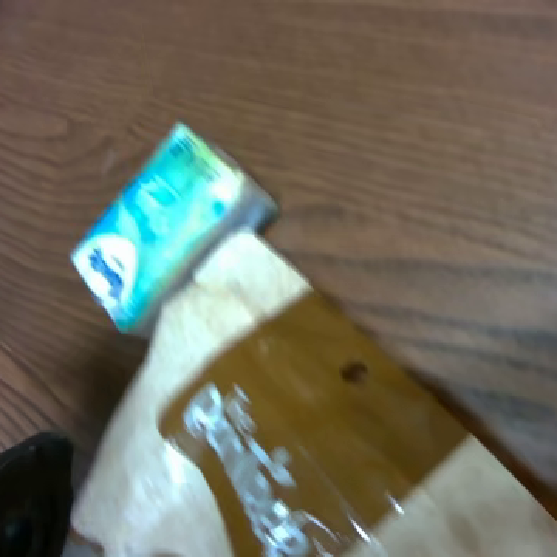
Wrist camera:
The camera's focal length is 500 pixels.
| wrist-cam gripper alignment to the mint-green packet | 5.3 centimeters left, 2.0 centimeters up |
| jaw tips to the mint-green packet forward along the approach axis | 10.8 centimeters |
